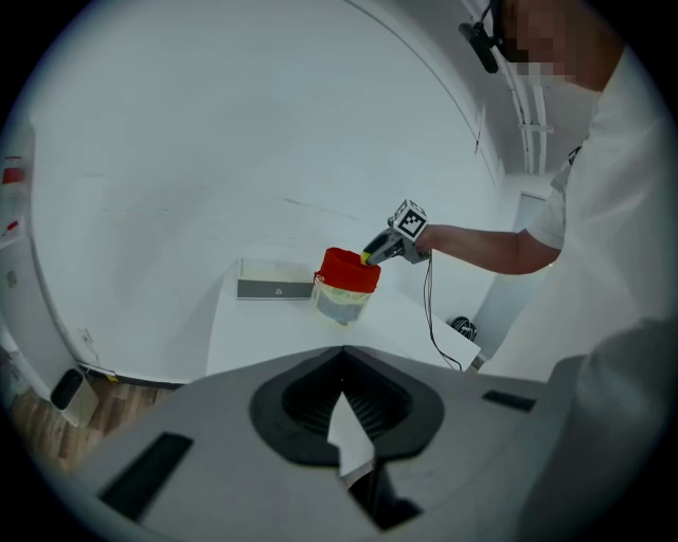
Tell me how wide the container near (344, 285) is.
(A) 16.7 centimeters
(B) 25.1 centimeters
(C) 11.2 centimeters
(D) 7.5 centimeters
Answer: A
